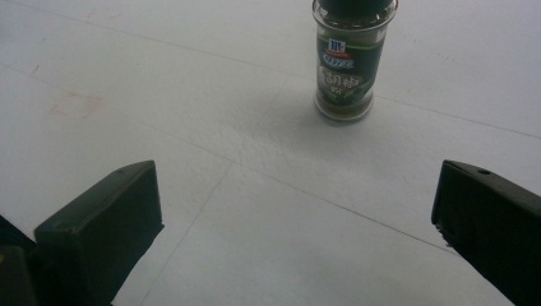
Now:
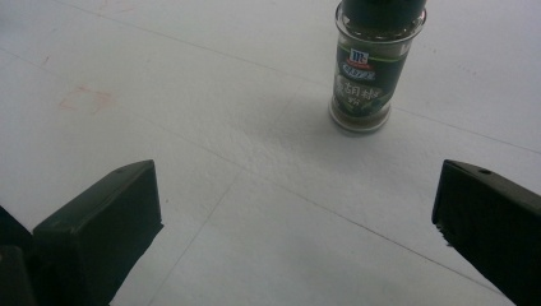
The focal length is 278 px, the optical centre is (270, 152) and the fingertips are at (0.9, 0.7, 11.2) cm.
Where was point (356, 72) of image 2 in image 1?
[335, 61]
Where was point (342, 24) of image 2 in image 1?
[319, 16]
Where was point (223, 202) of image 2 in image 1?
[215, 194]
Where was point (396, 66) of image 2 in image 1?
[373, 54]
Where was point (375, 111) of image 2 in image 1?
[358, 99]
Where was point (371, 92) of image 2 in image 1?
[352, 80]
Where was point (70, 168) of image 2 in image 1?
[64, 172]
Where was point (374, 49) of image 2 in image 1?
[350, 37]
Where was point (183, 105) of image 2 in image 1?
[172, 104]
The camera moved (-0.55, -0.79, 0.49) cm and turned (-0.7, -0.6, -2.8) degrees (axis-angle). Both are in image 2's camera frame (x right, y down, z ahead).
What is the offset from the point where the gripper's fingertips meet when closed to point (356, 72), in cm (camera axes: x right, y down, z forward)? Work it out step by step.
Match in image 1: (335, 61)
Lens distortion: small
Corrected for the turn = (335, 61) rotated by (0.7, 0.6, 2.8) degrees = (343, 60)
Parallax in x = 343 − 356 = -13 px
Pixels from centre = 343 − 270 = 73 px
Depth = (focal length × move right − pixels from centre × move ahead) / parallax = (278 × (-0.55) − 73 × 0.49) / (-13) = (-152.9 − 35.77) / (-13) = -188.67 / (-13) = 14.5 cm
Right of the camera = (x − centre x) × depth / focal length = (356 − 270) × 14.5 / 278 = 4.5 cm
Down from the camera = (y − centre y) × depth / focal length = (72 − 152) × 14.5 / 278 = -4.2 cm
From the fingertips = (right, down, depth) − fingertips = (4.5, -4.2, 14.5) − (0.9, 0.7, 11.2) = (3.6, -4.9, 3.3) cm
If I closed now, would that point be between the fingertips? no
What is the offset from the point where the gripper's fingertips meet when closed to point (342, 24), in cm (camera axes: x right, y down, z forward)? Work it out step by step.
Match in image 1: (319, 16)
Lens distortion: small
Corrected for the turn = (319, 16) rotated by (0.7, 0.6, 2.8) degrees = (329, 14)
Parallax in x = 329 − 342 = -13 px
Pixels from centre = 329 − 270 = 59 px
Depth = (focal length × move right − pixels from centre × move ahead) / parallax = (278 × (-0.55) − 59 × 0.49) / (-13) = (-152.9 − 28.91) / (-13) = -181.81 / (-13) = 14.0 cm
Right of the camera = (x − centre x) × depth / focal length = (342 − 270) × 14.0 / 278 = 3.6 cm
Down from the camera = (y − centre y) × depth / focal length = (24 − 152) × 14.0 / 278 = -6.4 cm
From the fingertips = (right, down, depth) − fingertips = (3.6, -6.4, 14.0) − (0.9, 0.7, 11.2) = (2.7, -7.1, 2.8) cm
If I closed now, would that point be between the fingertips? no
